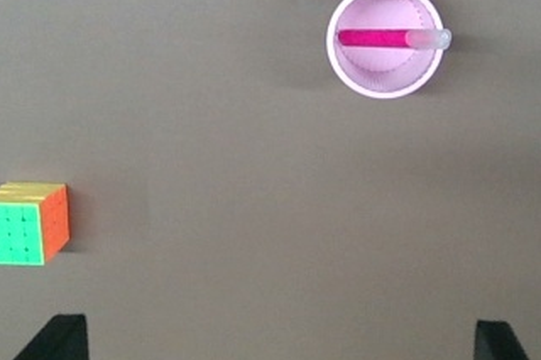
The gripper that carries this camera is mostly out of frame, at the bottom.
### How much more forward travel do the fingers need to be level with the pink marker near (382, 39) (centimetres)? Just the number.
39.3

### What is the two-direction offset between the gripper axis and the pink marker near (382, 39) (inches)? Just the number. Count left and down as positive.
[-2.4, -3.3]

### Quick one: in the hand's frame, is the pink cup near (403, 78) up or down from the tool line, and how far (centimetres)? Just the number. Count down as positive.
-5.2

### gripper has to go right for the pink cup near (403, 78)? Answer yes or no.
Yes.

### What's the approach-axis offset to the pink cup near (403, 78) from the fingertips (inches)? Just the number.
15.5

